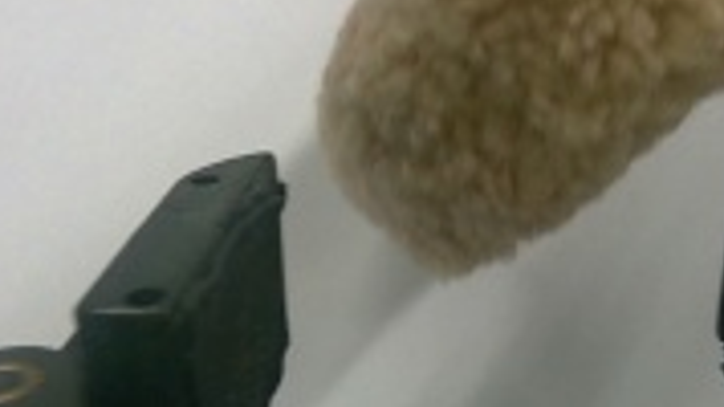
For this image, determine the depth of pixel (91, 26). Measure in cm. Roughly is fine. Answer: 18 cm.
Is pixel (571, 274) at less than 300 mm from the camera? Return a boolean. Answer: True
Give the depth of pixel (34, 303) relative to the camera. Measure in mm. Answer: 156 mm.
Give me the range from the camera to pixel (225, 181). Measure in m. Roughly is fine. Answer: 0.10 m.
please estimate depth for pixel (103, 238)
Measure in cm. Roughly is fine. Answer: 16 cm.
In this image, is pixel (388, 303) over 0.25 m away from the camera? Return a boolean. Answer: False
